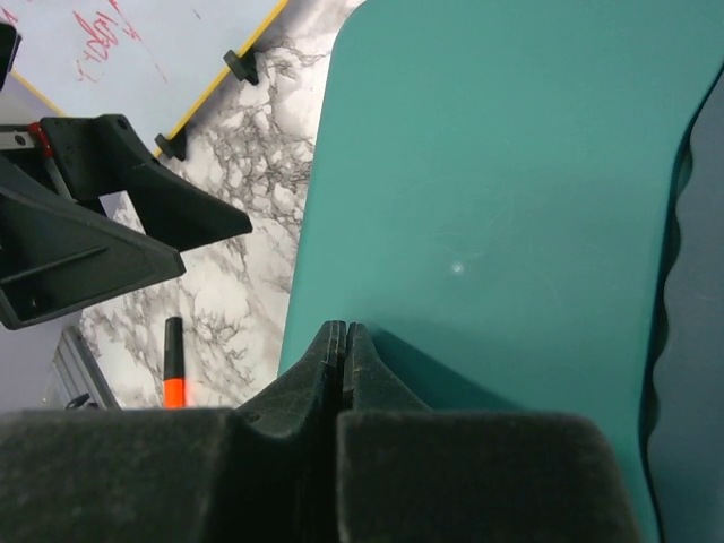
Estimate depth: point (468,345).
12.6 centimetres
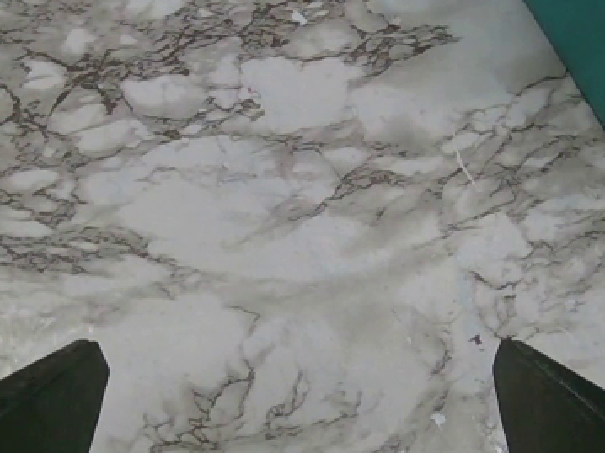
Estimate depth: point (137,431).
30.2 centimetres
